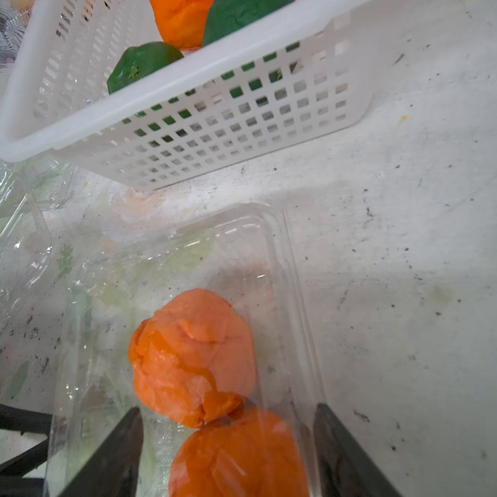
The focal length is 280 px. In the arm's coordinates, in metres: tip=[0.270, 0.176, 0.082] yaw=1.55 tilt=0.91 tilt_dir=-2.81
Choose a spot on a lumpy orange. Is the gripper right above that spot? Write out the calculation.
Lumpy orange: pixel (237, 459)
Spot straight below the gripper: (280, 401)
Error right in the picture ≈ -0.006 m
Error up in the picture ≈ -0.017 m
Picture right, in the arm's axes = (cos(yaw), sin(yaw)) = (cos(1.55), sin(1.55)) = (0.021, 1.000)
Picture up, in the arm's axes = (-sin(yaw), cos(yaw)) = (-1.000, 0.021)
Move = error right × picture right + error up × picture up = -0.006 × (0.021, 1.000) + (-0.017) × (-1.000, 0.021) = (0.017, -0.006) m
Goal = tip + move = (0.270, 0.176) + (0.017, -0.006) = (0.287, 0.170) m
Distance to move = √(0.017² + (-0.006)²) = 0.018 m
Lined up (within 0.02 m)? 0.018 < 0.02, so yes
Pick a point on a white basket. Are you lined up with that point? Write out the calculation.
White basket: pixel (223, 112)
Spot straight below the gripper: (280, 401)
Error right in the picture ≈ -0.010 m
Error up in the picture ≈ 0.147 m
Picture right, in the arm's axes = (cos(yaw), sin(yaw)) = (cos(1.55), sin(1.55)) = (0.021, 1.000)
Picture up, in the arm's axes = (-sin(yaw), cos(yaw)) = (-1.000, 0.021)
Move = error right × picture right + error up × picture up = -0.010 × (0.021, 1.000) + 0.147 × (-1.000, 0.021) = (-0.147, -0.007) m
Goal = tip + move = (0.270, 0.176) + (-0.147, -0.007) = (0.123, 0.169) m
Distance to move = √((-0.147)² + (-0.007)²) = 0.147 m
Lined up (within 0.02 m)? 0.147 ≥ 0.02, so no
